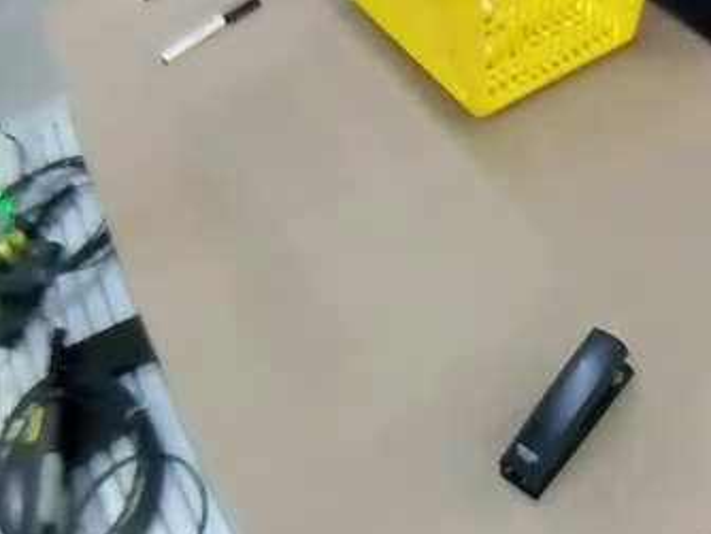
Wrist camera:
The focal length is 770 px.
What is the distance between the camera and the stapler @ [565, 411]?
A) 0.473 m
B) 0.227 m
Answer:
A)
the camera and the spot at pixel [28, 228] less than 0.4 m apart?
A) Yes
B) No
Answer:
B)
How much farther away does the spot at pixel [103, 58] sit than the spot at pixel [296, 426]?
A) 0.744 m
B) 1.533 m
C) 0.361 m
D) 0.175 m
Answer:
C)
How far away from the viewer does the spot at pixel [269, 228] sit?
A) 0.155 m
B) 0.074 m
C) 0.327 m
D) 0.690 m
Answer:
D)
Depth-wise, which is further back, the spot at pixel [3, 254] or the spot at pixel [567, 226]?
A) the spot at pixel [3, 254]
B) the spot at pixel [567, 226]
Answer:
A)
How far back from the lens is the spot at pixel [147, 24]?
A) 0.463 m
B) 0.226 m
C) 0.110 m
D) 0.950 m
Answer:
D)
